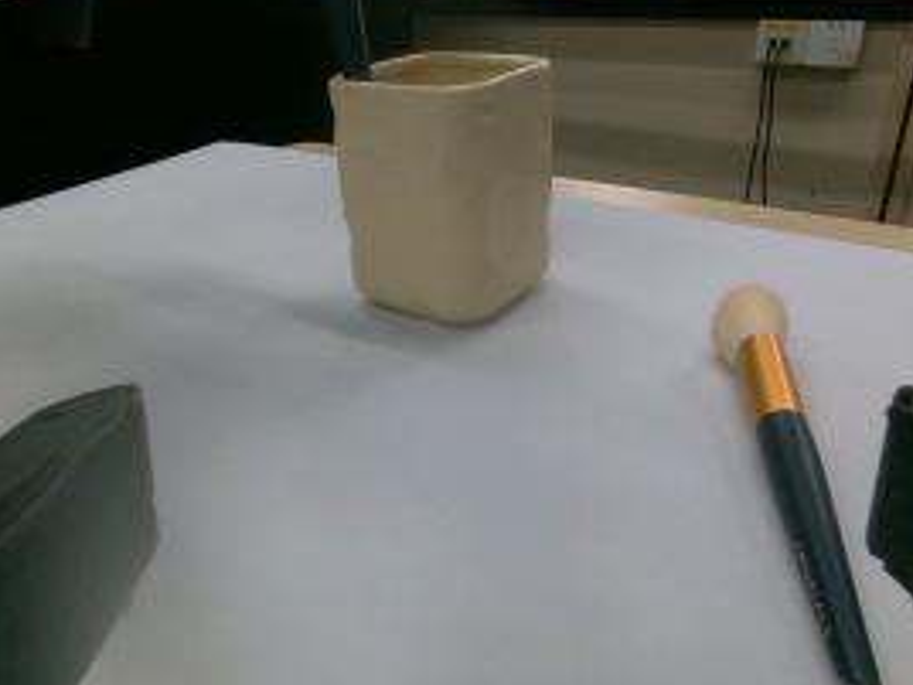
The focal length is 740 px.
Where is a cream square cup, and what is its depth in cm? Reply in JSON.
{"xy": [444, 124], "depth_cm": 29.3}
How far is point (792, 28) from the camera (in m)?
1.288
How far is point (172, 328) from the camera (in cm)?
36.4
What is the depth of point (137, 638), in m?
0.201
